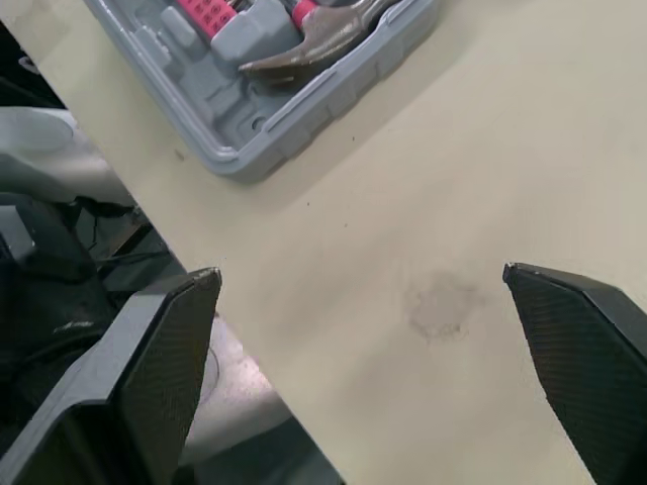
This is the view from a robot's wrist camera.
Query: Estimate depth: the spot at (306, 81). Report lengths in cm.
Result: 16.3 centimetres
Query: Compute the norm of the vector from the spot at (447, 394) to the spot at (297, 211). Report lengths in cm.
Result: 8.8 centimetres
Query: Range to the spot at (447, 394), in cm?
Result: 13.3 centimetres
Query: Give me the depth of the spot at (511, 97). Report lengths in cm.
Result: 14.9 centimetres
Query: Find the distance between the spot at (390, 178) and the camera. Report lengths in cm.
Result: 15.6 centimetres
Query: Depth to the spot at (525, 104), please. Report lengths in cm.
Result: 14.7 centimetres
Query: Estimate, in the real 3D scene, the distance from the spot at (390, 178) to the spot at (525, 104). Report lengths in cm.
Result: 5.6 centimetres
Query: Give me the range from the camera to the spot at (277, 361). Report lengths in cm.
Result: 15.2 centimetres
